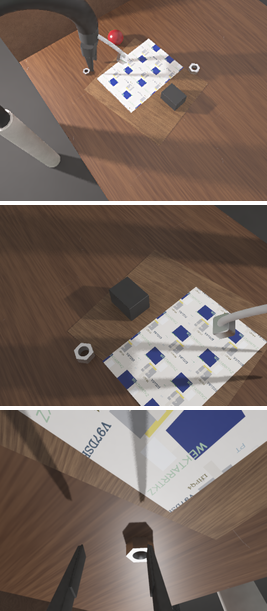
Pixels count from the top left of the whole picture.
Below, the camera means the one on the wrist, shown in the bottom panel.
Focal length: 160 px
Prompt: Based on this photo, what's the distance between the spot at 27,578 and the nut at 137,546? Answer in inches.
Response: about 6.6 in

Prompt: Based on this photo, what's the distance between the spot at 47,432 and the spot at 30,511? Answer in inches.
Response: about 2.8 in

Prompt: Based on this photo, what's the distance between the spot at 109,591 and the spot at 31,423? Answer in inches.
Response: about 9.8 in

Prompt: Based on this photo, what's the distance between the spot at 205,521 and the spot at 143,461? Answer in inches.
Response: about 3.4 in

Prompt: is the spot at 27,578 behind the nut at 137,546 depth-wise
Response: yes

